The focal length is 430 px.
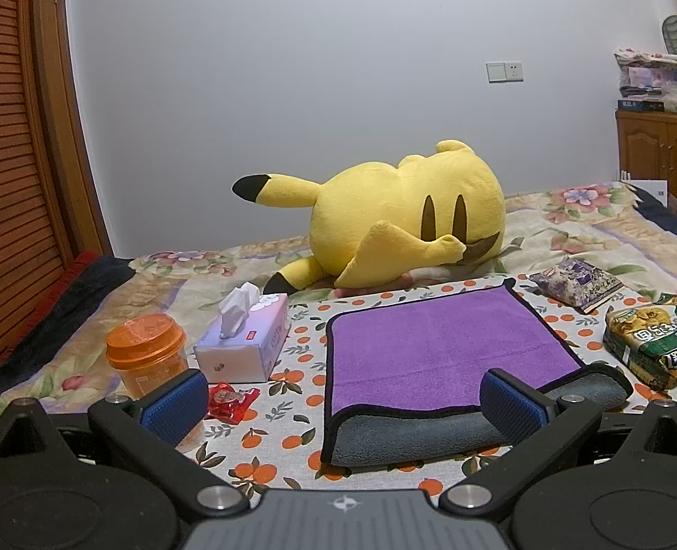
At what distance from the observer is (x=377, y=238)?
2.270 ft

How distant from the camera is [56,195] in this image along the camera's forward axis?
848 millimetres

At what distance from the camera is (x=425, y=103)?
1708mm

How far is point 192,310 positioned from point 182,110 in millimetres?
1288

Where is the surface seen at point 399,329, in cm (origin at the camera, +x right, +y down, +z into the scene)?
(8.4, 7.5, 58.4)

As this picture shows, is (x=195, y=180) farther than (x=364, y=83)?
Yes

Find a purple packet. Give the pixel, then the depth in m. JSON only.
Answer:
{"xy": [577, 282], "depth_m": 0.562}

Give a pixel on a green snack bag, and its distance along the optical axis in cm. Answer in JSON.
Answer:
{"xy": [662, 342], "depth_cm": 36.2}

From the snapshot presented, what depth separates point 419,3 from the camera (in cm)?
155.2

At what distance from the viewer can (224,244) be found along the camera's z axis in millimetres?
1941

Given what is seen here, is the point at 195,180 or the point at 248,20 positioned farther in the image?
the point at 195,180

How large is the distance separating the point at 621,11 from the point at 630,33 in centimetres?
12.1

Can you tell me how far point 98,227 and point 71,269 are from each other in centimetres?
111.6

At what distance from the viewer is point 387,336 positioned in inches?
22.45

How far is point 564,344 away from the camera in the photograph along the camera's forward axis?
0.47 metres

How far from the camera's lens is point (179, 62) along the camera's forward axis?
5.384 feet

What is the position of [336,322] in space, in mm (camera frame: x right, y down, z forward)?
(-3, 71, 636)

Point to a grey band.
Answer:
(417, 435)

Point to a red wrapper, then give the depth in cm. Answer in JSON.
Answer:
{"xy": [230, 401], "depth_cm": 46.0}

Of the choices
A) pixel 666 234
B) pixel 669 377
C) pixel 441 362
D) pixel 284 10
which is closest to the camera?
pixel 669 377

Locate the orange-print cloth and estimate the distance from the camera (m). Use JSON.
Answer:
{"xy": [287, 427], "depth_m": 0.427}

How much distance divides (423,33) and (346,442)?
1765mm

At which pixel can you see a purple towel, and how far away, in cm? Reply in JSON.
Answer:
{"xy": [434, 342], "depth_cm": 53.8}
